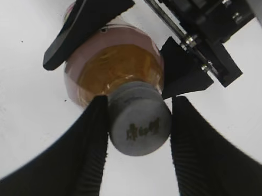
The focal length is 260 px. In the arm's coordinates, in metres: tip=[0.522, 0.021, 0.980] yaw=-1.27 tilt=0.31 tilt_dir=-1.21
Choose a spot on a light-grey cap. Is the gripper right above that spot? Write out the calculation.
Light-grey cap: at (139, 122)
Going straight down, the gripper lands at: (140, 117)
Error right in the image: about -0.005 m
Error up in the image: about 0.006 m
Image right, in the arm's axes = (cos(yaw), sin(yaw)) = (cos(-1.27), sin(-1.27)) = (0.296, -0.955)
Image up, in the arm's axes = (-sin(yaw), cos(yaw)) = (0.955, 0.296)
Move = error right * image right + error up * image up = -0.005 * (0.296, -0.955) + 0.006 * (0.955, 0.296) = (0.004, 0.007) m
New position = tip + move = (0.522, 0.021) + (0.004, 0.007) = (0.526, 0.028) m
Distance to move = sqrt(0.004^2 + 0.007^2) = 0.008 m
Lined up (within 0.02 m)? 0.008 < 0.02, so yes
